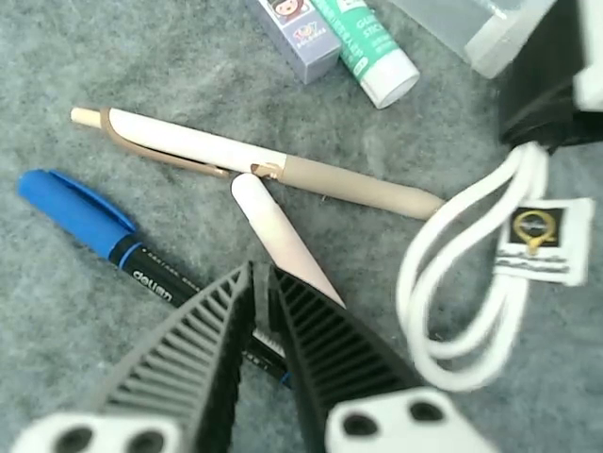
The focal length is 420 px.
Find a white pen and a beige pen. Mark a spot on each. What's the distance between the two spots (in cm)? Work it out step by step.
White pen: pixel (284, 241), depth ≈ 16.1 cm
Beige pen: pixel (255, 165), depth ≈ 16.8 cm
Difference in the image plane ≈ 3.2 cm
Depth difference = 16.8 - 16.1 = 0.7 cm
Straight-line distance = √(difference in the image plane² + depth difference²) = √(3.2² + 0.7²) = 3.3 cm
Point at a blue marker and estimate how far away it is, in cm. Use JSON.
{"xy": [76, 212], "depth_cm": 15.8}
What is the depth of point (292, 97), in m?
0.18
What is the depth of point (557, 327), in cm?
17.3
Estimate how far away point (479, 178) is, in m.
0.18
